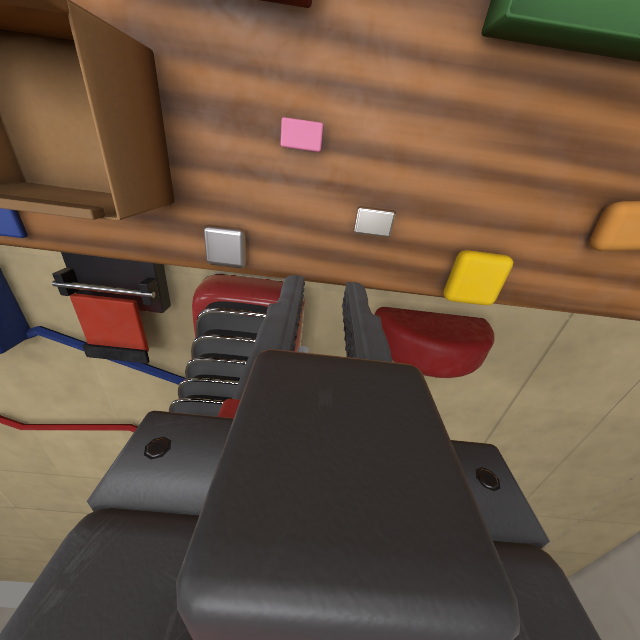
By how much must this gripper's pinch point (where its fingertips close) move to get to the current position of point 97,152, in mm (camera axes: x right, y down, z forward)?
(-288, -198, 187)

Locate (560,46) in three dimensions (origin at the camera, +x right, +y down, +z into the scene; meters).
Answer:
(0.254, -0.289, 0.292)

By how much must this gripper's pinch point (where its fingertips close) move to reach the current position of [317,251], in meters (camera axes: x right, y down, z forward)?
(-0.006, -0.086, 0.250)

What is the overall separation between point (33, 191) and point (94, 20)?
0.216 meters

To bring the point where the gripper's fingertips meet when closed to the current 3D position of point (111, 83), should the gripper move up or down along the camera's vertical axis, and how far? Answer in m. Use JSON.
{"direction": "up", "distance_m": 0.199}

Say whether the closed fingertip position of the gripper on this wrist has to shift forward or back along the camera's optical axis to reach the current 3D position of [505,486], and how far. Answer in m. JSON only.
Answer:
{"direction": "back", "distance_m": 0.111}

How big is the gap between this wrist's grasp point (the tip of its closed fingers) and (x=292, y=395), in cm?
12.9

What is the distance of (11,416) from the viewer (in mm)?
1785

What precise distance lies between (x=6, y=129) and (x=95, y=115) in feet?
0.751

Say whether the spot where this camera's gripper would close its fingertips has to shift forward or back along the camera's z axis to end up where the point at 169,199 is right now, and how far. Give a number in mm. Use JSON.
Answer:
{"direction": "forward", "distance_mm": 203}

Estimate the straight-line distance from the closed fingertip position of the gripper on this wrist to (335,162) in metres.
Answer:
0.267

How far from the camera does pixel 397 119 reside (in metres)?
0.333

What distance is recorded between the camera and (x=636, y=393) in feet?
5.152

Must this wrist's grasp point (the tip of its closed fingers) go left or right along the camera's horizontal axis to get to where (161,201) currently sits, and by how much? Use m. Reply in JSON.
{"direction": "left", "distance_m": 0.205}

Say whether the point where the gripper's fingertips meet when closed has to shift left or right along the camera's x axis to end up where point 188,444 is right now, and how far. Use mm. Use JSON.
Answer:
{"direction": "left", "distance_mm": 29}

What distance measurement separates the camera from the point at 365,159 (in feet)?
1.165

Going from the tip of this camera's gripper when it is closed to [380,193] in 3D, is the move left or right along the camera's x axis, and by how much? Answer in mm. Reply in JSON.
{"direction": "right", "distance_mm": 80}

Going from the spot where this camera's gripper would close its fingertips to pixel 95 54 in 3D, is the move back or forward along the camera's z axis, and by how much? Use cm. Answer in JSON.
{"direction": "forward", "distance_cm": 6.5}

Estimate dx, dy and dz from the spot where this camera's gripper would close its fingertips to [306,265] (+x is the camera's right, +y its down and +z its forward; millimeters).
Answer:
(-23, -67, 262)

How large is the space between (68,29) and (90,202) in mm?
156
